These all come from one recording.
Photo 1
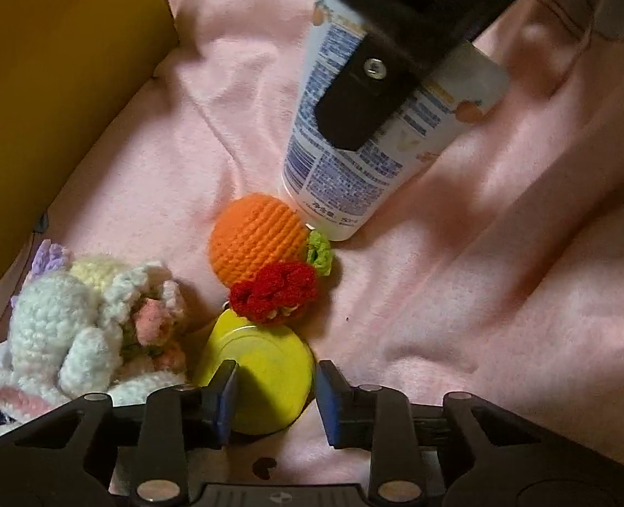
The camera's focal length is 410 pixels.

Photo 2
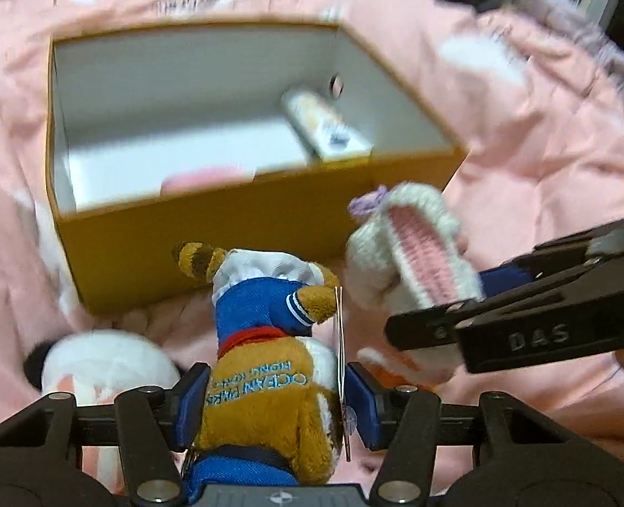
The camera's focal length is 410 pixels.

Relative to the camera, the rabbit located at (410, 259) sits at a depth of 19.0 cm.
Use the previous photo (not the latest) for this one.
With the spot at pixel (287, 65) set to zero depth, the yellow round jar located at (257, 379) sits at -2.4 cm.
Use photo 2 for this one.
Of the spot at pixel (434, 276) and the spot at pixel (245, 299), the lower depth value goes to the spot at pixel (245, 299).
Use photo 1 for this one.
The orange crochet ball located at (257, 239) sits 15.9 cm from the camera.
